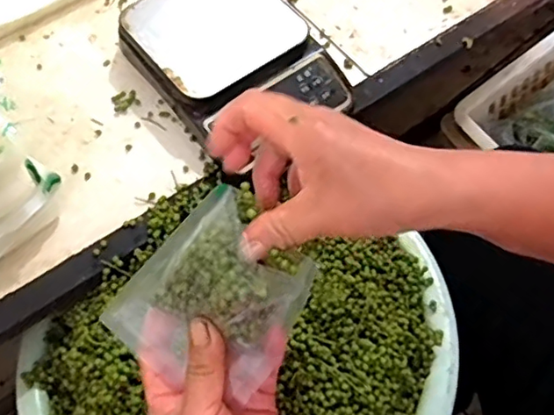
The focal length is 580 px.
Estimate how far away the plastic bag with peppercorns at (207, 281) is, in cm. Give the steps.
Edges: (233, 187), (107, 328)
Actual size ~ 11.4 cm
Size in pixels = sqrt((233 - 107)**2 + (328 - 187)**2) = 189 px
Depth = focal length * actual size / size in pixels = 580 * 11.4 / 189 = 35.0 cm
